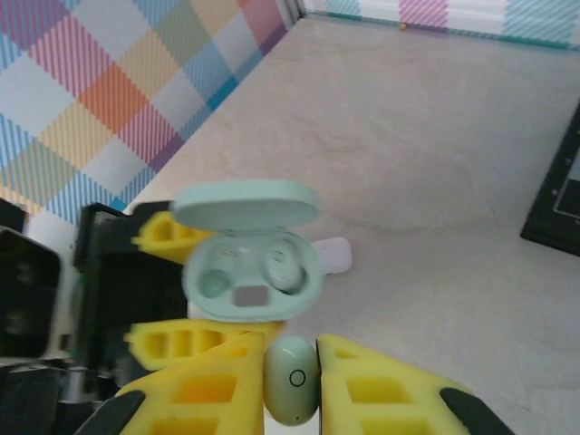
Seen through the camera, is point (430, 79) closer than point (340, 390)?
No

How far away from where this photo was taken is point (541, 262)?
36.1 cm

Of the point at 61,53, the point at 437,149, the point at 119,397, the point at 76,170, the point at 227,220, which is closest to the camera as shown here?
the point at 119,397

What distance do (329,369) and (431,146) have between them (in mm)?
465

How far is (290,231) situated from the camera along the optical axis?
0.509ft

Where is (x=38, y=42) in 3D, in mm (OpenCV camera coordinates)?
(-351, -251, 501)

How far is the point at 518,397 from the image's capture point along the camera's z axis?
31.5 cm

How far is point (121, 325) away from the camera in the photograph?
0.558 ft

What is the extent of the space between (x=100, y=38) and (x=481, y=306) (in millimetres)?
646

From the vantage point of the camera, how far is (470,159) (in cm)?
44.6

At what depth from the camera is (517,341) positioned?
13.21 inches

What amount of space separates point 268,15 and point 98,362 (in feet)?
2.57

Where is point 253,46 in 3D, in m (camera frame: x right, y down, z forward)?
(-0.070, -0.371, 0.765)

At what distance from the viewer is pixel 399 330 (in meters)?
0.38

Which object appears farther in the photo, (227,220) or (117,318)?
(117,318)

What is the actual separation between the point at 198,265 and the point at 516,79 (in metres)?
0.53

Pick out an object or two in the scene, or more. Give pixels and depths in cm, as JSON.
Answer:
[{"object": "green earbud", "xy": [292, 388], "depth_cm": 8.0}]

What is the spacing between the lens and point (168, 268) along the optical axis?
197mm
